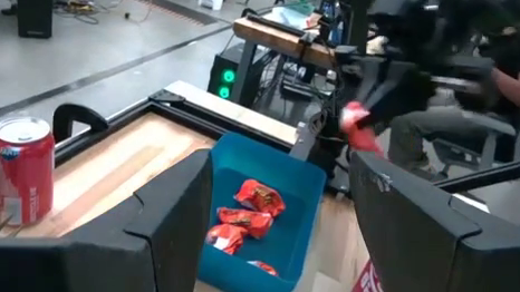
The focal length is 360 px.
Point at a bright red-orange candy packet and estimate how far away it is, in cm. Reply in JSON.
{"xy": [256, 221], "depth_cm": 51.5}
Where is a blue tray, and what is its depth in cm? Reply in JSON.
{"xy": [246, 159], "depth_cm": 64.3}
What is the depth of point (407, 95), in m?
0.362
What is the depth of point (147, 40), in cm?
375.3
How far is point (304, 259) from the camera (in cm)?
42.3
